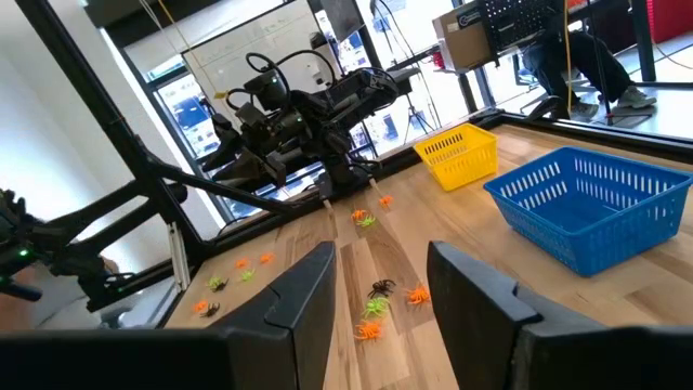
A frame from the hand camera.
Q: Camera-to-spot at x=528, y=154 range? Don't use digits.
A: twenty-three inches
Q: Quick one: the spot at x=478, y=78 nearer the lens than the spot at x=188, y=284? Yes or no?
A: no
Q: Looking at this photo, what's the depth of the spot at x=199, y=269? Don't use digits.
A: thirty inches
